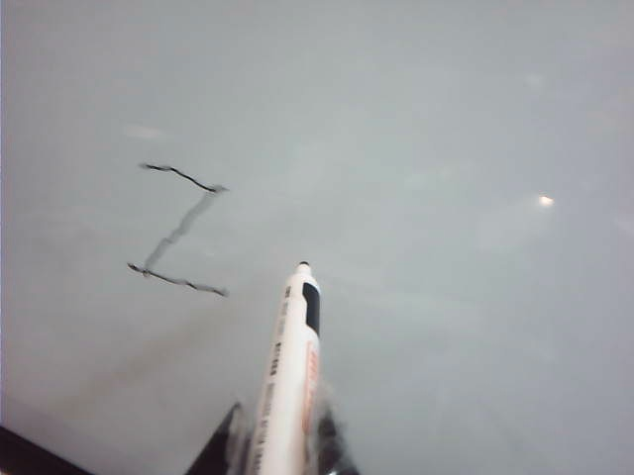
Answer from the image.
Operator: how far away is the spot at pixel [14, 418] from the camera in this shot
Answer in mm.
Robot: roughly 434 millimeters
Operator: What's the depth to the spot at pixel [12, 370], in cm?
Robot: roughly 43.8 centimeters
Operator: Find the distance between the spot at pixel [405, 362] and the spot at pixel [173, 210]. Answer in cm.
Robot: roughly 25.8 centimeters
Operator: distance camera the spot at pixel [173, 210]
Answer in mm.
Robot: roughly 438 millimeters
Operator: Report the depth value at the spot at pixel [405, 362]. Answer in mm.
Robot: roughly 378 millimeters
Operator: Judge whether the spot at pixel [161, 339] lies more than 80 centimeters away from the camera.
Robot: no
